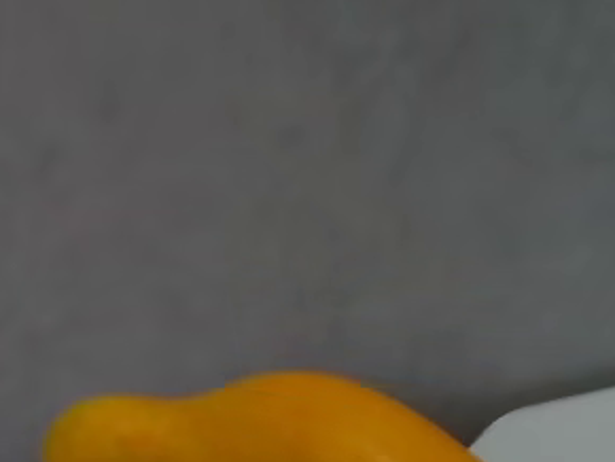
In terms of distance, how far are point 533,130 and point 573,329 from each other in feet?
0.414

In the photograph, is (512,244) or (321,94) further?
(512,244)

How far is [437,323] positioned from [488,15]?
6.12 inches

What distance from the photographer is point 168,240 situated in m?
0.549

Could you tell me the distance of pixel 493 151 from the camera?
0.603 m

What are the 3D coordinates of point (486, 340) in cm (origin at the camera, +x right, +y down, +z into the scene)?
(8.9, 5.5, 65.6)

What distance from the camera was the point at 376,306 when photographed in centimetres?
61.5

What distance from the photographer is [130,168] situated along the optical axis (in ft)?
1.726

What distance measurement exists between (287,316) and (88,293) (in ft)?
0.326

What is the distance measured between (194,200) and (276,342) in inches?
3.57

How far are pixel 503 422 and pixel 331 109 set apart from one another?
0.667 feet

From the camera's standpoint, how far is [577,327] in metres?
0.681

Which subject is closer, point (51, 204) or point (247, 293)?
point (51, 204)

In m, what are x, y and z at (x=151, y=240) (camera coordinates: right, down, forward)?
(-0.066, 0.004, 0.545)

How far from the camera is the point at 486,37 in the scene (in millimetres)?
572

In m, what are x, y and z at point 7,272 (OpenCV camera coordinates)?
(-0.123, 0.017, 0.522)

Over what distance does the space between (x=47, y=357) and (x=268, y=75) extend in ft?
0.503

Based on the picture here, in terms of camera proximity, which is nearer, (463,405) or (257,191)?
(257,191)

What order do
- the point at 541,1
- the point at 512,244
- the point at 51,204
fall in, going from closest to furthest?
1. the point at 51,204
2. the point at 541,1
3. the point at 512,244

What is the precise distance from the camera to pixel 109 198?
0.528m

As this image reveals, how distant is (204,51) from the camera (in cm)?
51.7

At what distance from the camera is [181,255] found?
0.555 meters

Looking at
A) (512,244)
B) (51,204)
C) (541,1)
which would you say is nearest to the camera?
(51,204)
